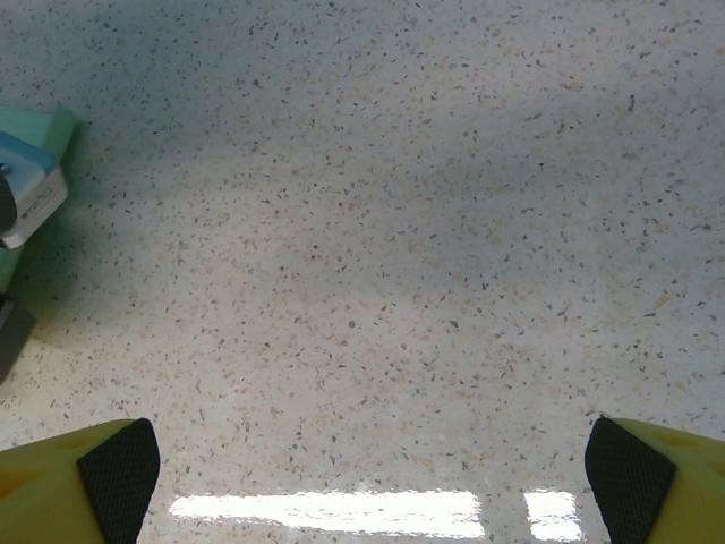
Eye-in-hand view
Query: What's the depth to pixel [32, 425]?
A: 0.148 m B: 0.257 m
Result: B: 0.257 m
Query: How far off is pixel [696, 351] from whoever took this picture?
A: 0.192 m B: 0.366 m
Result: A: 0.192 m
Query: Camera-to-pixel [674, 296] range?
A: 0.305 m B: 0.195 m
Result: B: 0.195 m
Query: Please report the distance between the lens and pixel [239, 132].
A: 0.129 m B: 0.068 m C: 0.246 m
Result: C: 0.246 m
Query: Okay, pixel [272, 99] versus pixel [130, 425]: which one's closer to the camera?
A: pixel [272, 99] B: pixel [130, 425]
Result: B: pixel [130, 425]
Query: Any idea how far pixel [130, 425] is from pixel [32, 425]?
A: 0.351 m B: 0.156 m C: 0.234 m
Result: C: 0.234 m
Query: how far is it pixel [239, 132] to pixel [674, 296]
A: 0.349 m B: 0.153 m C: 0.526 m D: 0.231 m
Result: D: 0.231 m
